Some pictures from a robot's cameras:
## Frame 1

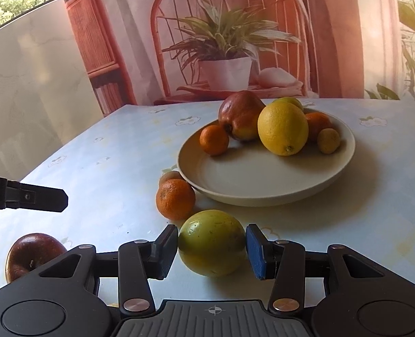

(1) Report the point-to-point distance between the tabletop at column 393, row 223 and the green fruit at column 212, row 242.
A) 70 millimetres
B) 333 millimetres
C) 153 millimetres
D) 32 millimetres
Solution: C) 153 millimetres
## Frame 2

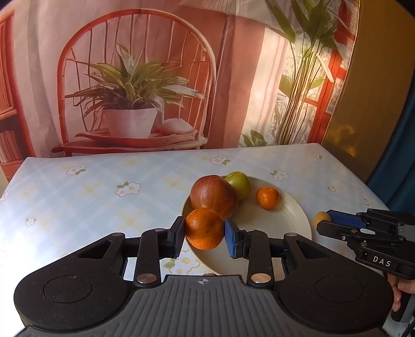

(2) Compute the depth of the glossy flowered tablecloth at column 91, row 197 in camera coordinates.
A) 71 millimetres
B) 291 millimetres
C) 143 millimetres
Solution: B) 291 millimetres
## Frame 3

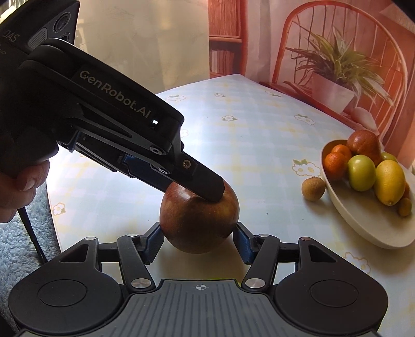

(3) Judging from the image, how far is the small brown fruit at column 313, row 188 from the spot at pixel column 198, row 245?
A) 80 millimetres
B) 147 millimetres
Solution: B) 147 millimetres
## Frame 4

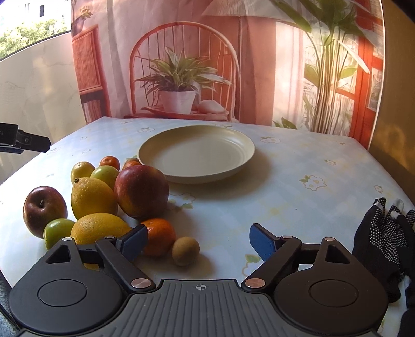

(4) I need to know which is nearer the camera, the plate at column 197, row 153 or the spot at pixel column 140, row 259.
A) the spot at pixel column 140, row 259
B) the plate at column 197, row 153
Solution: A) the spot at pixel column 140, row 259
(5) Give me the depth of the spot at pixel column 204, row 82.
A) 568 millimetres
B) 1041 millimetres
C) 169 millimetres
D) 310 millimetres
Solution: A) 568 millimetres
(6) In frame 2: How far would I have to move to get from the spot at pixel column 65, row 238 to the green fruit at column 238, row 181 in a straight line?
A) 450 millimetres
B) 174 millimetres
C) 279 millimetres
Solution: C) 279 millimetres
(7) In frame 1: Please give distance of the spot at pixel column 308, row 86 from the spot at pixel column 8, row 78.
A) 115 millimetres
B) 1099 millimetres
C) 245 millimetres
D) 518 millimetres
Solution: B) 1099 millimetres
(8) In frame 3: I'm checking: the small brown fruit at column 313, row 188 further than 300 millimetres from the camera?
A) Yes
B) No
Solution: B) No
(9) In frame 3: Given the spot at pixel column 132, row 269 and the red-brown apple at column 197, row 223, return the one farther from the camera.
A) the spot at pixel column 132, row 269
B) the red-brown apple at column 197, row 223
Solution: B) the red-brown apple at column 197, row 223
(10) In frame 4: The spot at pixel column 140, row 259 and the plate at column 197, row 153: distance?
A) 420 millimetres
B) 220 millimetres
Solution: B) 220 millimetres
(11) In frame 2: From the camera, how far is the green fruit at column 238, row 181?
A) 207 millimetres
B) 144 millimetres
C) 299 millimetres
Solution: C) 299 millimetres
